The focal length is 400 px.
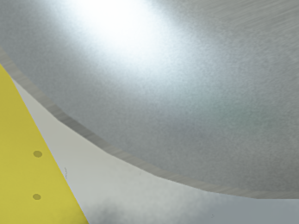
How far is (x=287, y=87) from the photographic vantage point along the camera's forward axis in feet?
0.43

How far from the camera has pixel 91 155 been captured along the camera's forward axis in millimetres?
166

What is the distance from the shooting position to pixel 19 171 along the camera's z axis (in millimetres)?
173

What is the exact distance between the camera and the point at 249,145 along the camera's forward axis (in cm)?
12.7

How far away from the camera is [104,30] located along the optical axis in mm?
119
